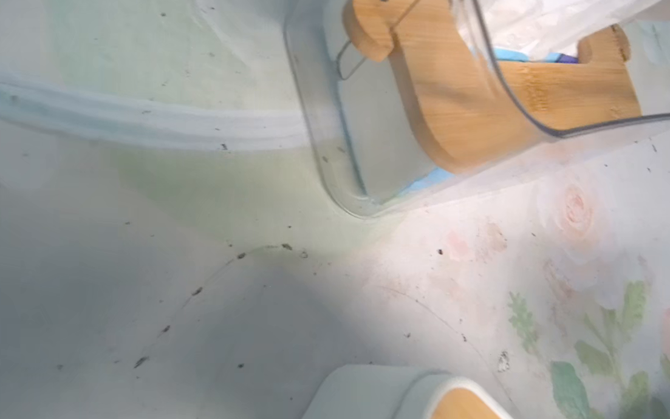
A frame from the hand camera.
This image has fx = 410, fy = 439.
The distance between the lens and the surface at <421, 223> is 22.9 cm.
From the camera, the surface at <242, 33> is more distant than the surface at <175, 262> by 3.8 cm.
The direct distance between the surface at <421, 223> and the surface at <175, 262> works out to 12.9 cm.
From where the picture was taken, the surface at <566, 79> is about 19.6 cm away.
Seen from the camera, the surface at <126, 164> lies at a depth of 16.7 cm.
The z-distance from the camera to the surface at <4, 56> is 15.8 cm.
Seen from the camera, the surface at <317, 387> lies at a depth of 18.0 cm.
